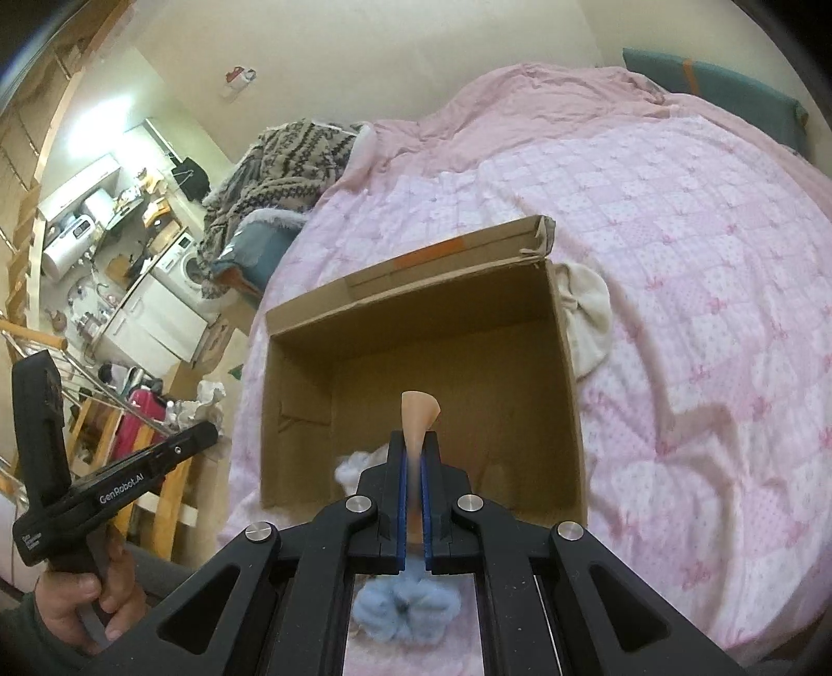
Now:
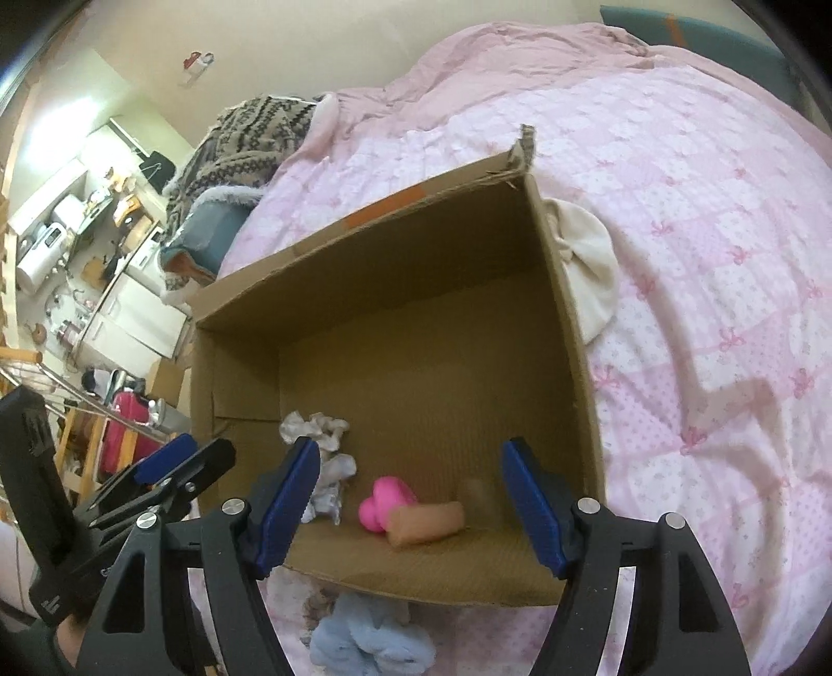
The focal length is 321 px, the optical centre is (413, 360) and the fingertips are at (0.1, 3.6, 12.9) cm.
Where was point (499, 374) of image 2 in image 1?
[516, 396]
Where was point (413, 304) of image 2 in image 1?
[451, 339]
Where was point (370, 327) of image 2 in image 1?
[415, 354]
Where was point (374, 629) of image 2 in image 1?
[415, 582]
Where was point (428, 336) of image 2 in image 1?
[462, 364]
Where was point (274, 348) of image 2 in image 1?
[330, 363]
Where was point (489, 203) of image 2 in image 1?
[516, 275]
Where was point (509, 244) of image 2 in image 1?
[531, 301]
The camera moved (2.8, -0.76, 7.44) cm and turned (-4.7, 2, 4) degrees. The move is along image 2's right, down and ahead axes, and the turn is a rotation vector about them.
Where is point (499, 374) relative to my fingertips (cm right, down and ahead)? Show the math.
In image 1: (516, 396)
Lens distortion: too large to triangulate
Estimated depth ≈ 21.5 cm
Right of the camera ≈ 6.0 cm
Down from the camera ≈ 1.0 cm
From the fingertips = (right, down, depth) - fingertips = (6.0, 1.0, 21.5) - (0.1, 3.6, 12.9) = (5.9, -2.6, 8.6) cm
Between the fingers? no
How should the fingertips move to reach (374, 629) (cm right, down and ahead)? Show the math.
In image 1: (415, 582)
Lens distortion: too large to triangulate
Estimated depth ≈ 13.8 cm
Right of the camera ≈ -2.3 cm
Down from the camera ≈ 15.8 cm
From the fingertips = (right, down, depth) - fingertips = (-2.3, 15.8, 13.8) - (0.1, 3.6, 12.9) = (-2.4, 12.2, 0.9) cm
Between the fingers? no
